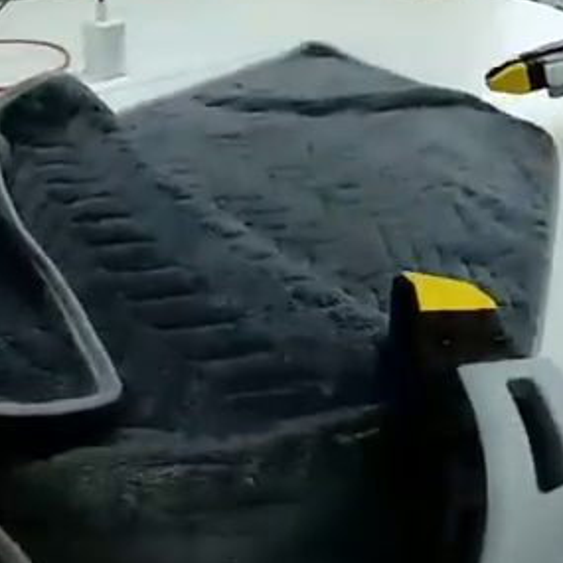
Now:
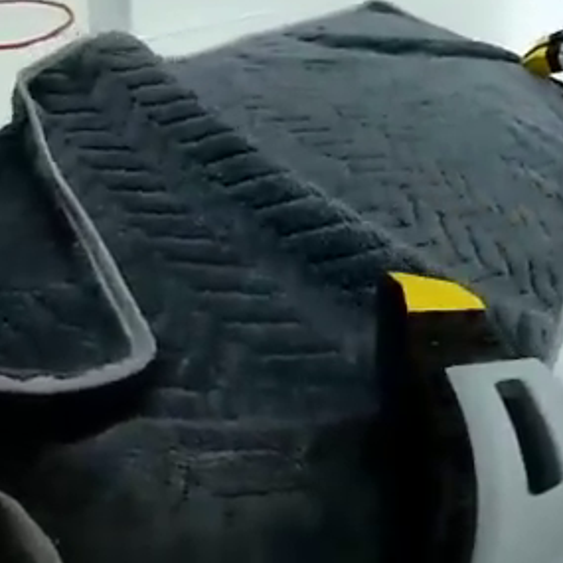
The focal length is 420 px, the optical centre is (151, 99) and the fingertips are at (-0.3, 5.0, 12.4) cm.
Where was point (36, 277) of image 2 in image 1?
[8, 323]
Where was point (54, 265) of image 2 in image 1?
[24, 312]
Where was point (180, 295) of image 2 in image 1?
[145, 334]
